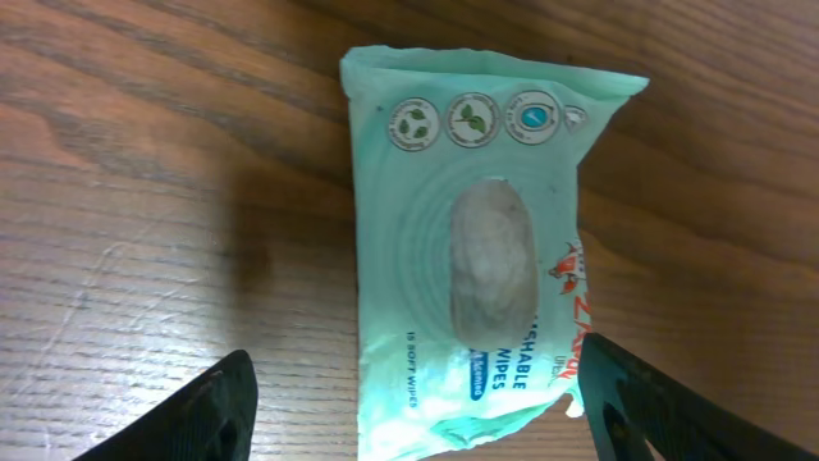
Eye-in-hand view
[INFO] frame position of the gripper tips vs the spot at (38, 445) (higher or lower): higher
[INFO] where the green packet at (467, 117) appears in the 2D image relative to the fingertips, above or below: above
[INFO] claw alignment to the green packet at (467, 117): right: 16 mm; up: 53 mm
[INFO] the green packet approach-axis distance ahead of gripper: 38 mm
